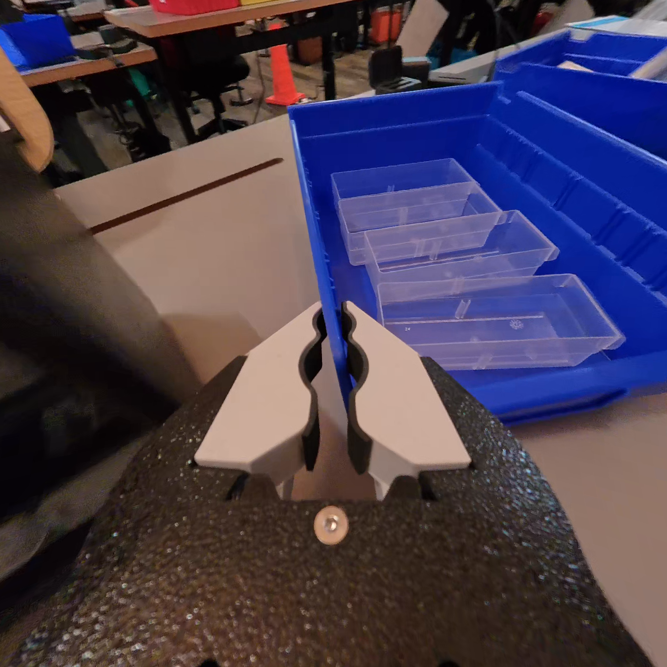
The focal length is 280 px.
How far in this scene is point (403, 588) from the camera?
4.3 cm

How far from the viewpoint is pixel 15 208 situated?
96 mm

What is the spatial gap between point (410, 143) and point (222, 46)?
1.624m

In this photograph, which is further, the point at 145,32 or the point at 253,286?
the point at 145,32

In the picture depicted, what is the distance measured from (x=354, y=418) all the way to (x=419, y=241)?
0.223 metres

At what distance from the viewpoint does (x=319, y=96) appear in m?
2.851

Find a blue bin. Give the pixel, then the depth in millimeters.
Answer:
(397,104), 269 millimeters

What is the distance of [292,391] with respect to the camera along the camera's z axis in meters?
0.083

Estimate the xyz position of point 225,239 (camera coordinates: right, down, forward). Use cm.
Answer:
(-12.3, -10.7, 32.0)

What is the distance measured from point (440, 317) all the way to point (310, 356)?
0.154 m

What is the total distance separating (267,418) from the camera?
0.074 meters

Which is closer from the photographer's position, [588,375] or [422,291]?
[588,375]

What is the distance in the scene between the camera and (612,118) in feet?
0.991

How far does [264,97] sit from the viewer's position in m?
3.001

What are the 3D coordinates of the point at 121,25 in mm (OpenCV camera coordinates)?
(-980, -1422, 1293)

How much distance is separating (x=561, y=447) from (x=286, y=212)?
0.344 metres

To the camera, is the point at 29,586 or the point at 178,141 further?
the point at 178,141

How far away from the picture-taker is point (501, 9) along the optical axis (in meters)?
2.427
